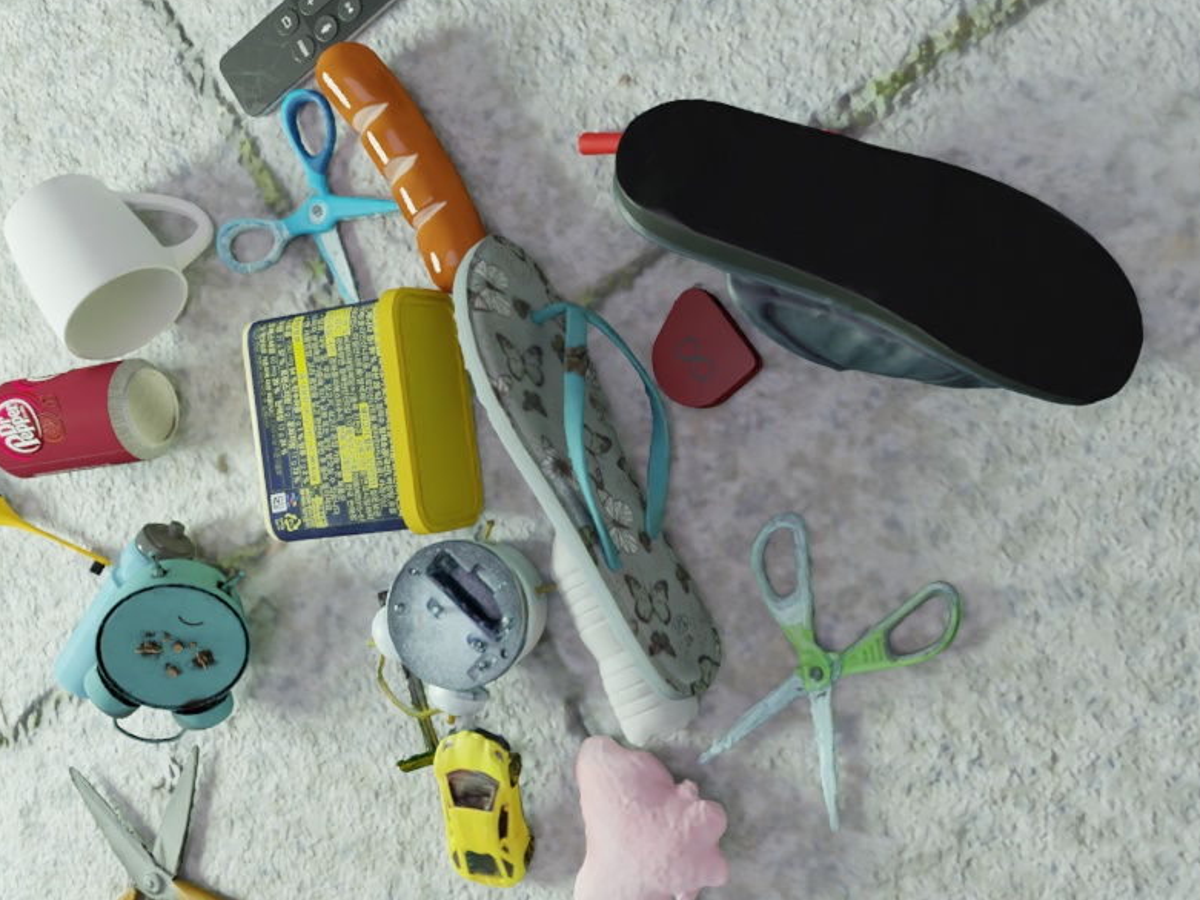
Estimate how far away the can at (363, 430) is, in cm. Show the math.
Edge pixels: (389, 290), (389, 532)
Real size across the line of sight ~ 13.7 cm
Size in the image = 532 - 290 = 242 px
Focal length ~ 1410 px
Depth = focal length * real size / size in the image = 1410 * 13.7 / 242 = 79.8 cm
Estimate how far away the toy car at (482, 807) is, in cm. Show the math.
Edge pixels: (473, 728), (496, 887)
Real size across the line of sight ~ 9.1 cm
Size in the image = sqrt((496 - 473)**2 + (887 - 728)**2) = 161 px
Depth = focal length * real size / size in the image = 1410 * 9.1 / 161 = 79.7 cm
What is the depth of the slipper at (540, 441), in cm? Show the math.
Edge pixels: (495, 235), (666, 696)
Real size across the line of sight ~ 25.6 cm
Size in the image = sqrt((666 - 495)**2 + (696 - 235)**2) = 492 px
Depth = focal length * real size / size in the image = 1410 * 25.6 / 492 = 73.4 cm
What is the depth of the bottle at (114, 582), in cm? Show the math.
Edge pixels: (182, 524), (59, 684)
Real size across the line of sight ~ 12.7 cm
Size in the image = sqrt((182 - 59)**2 + (684 - 524)**2) = 202 px
Depth = focal length * real size / size in the image = 1410 * 12.7 / 202 = 88.6 cm
